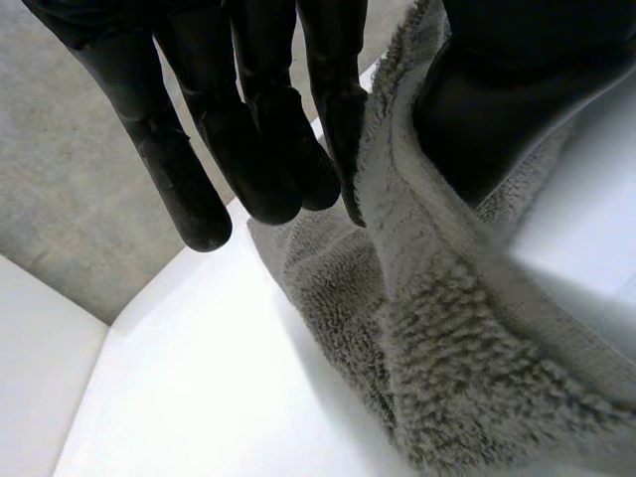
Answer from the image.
I'd like the distance from the camera to pixel column 139, row 348. Tell me briefly. Somewhere near 431 millimeters.
Is pixel column 74, row 252 nearer to the point the photo was taken from than pixel column 11, row 292? No
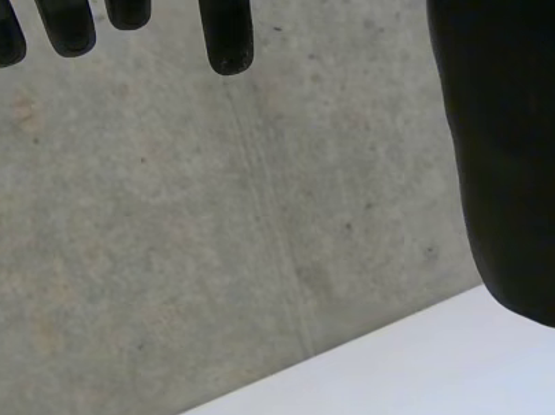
I'd like the distance from the camera to pixel column 88, row 393. Tell me briefly. Somewhere near 632 millimeters.
